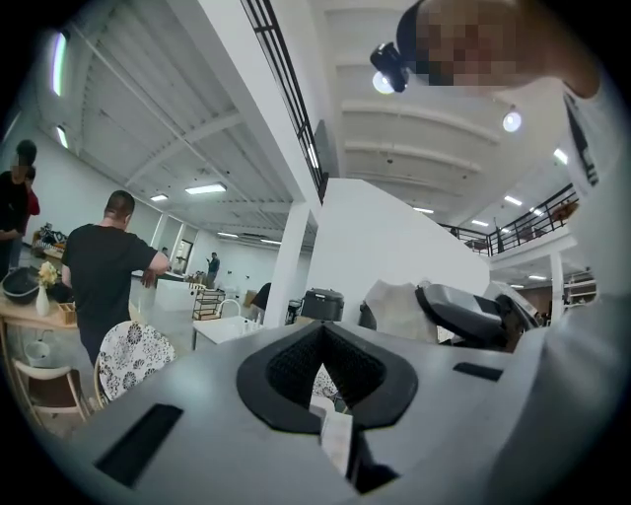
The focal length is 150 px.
**Depth estimate for point [228, 126], please. Reply in plain English.**
Depth: 1.06 m.

**What's the camera's distance to point [224, 244]? Reply in plain English.**
Close to 5.71 m.

**Tell me the distance from the viewpoint to point [281, 275]. Reply in plain English.**
That's 2.01 m.

**Who's farther from the camera here, point [264, 200] or point [404, 190]? Reply in plain English.**
Point [404, 190] is the farther one.

**Report the depth value at point [423, 217]. Reply in plain English.**
Point [423, 217] sits about 2.77 m away.

**Quick one: depth of point [441, 239]? Reply in plain English.**
About 2.60 m from the camera.

**Q: distance between point [228, 126] and point [441, 239]? Reply in plain English.**
Somewhere around 3.89 m.

